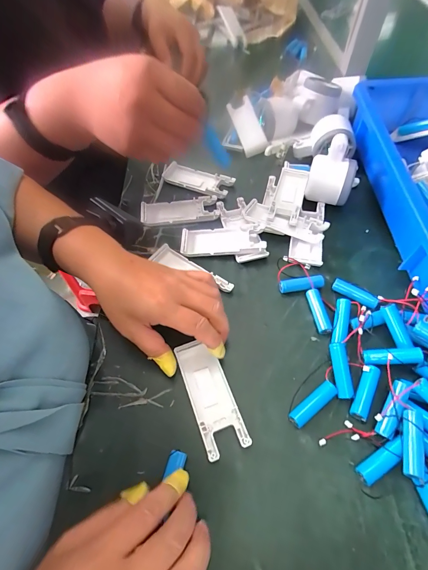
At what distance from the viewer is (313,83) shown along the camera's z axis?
0.454 m

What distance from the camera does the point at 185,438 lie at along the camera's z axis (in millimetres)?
266

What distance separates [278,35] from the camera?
2.251ft

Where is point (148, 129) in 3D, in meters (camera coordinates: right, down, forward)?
(-0.067, -0.158, 0.298)

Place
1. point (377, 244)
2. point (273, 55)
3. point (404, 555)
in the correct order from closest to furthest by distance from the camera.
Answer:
1. point (404, 555)
2. point (377, 244)
3. point (273, 55)

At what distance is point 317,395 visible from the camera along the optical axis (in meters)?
0.272

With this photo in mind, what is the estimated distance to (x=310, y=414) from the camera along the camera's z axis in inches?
10.44

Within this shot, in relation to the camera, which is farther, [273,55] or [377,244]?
[273,55]

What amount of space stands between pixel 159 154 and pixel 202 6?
2.092 feet

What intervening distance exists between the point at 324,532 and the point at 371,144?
17.47 inches

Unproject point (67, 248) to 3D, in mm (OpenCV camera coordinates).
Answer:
(-146, -37, 293)

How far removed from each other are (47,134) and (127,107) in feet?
0.373

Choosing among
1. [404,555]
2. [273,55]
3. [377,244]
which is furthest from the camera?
[273,55]

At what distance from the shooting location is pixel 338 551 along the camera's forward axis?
224mm

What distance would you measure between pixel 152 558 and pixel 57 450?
0.109 m

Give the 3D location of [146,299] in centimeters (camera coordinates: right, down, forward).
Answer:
(-5.9, 1.2, 26.0)

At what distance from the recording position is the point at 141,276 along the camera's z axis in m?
0.274

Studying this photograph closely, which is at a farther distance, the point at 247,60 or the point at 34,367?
the point at 247,60

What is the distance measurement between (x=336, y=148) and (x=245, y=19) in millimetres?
571

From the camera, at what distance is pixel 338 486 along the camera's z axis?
24.2cm

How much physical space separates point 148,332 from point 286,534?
19.7cm

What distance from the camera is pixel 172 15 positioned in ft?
1.737

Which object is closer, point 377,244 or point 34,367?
point 34,367
